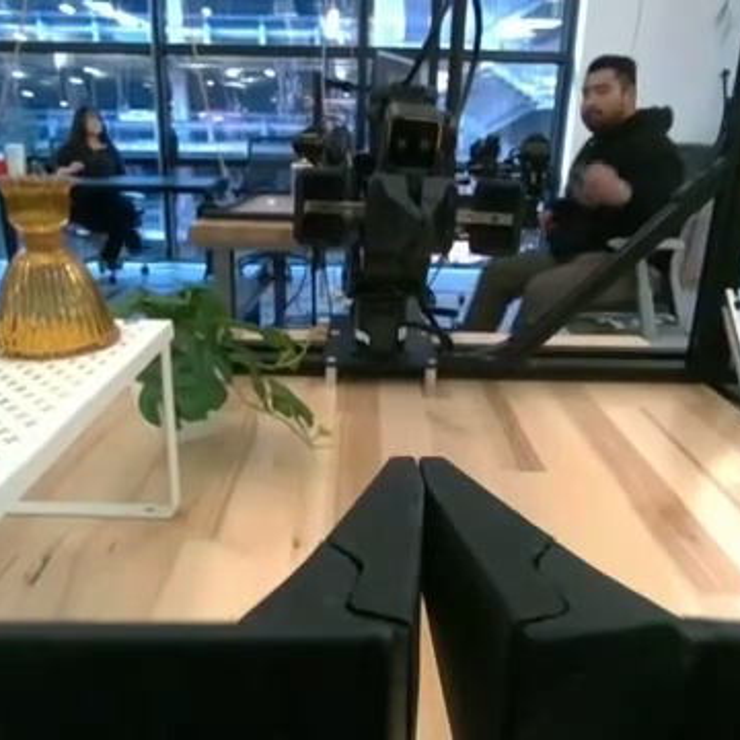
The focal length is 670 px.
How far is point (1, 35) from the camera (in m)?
4.029
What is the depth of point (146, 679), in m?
0.035
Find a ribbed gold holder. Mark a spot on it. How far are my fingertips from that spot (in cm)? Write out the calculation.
Where the fingertips would meet: pixel (422, 494), depth ≈ 11.0 cm
Ribbed gold holder: pixel (52, 325), depth ≈ 36.5 cm
Forward = object depth - fingertip depth = 36.5 - 11.0 = 25.5 cm
Right of the fingertips ≈ -18.0 cm
Down from the fingertips ≈ -4.8 cm
Straight-line distance = sqrt(forward^2 + right^2 + down^2) = sqrt(25.5^2 + (-18.0)^2 + (-4.8)^2) = 31.6 cm
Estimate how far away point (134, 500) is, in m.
0.494
